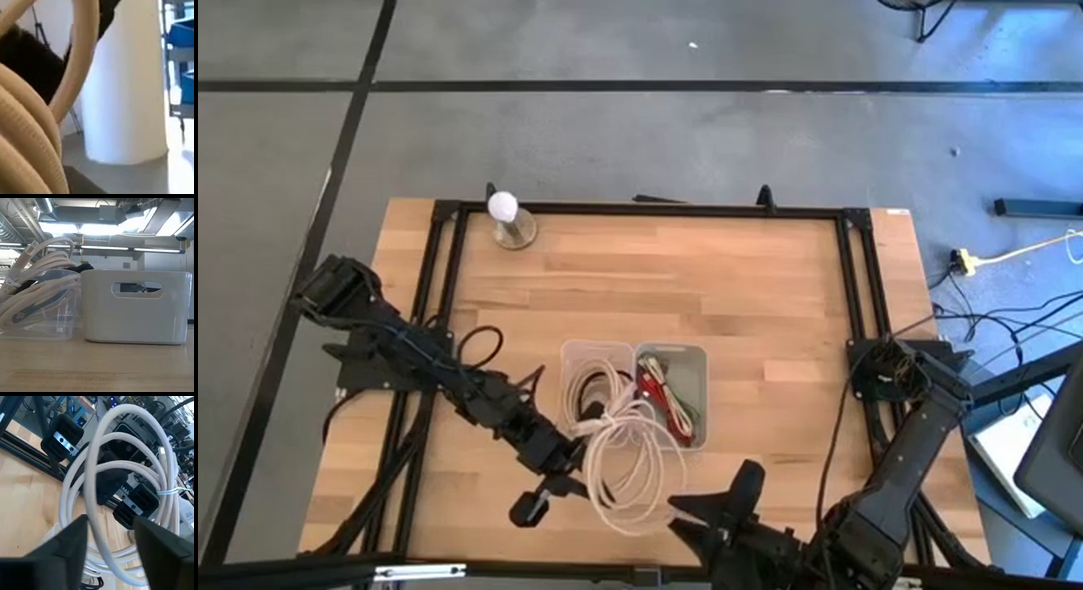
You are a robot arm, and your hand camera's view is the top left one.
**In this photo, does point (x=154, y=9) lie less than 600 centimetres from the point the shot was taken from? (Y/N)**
Y

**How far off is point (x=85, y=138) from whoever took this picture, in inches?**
142.8 inches

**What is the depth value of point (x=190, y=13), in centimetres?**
404.4 centimetres

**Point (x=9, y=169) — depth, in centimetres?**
6.3 centimetres

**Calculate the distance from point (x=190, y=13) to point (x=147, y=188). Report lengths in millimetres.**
1867 millimetres

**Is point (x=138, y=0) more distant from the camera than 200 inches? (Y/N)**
N

